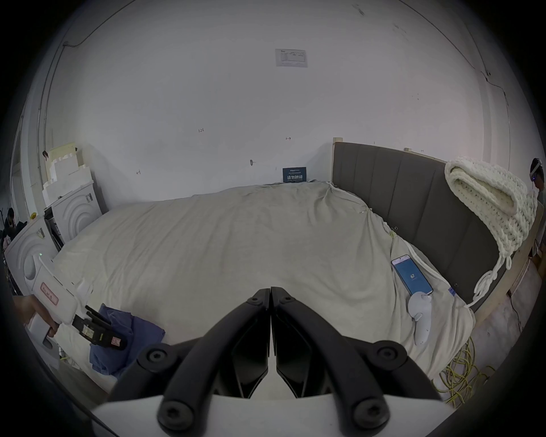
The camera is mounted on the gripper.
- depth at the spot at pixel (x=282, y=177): 1.172 m
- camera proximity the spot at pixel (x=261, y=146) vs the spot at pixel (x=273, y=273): the spot at pixel (x=273, y=273)
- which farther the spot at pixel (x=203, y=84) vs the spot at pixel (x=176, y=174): the spot at pixel (x=176, y=174)
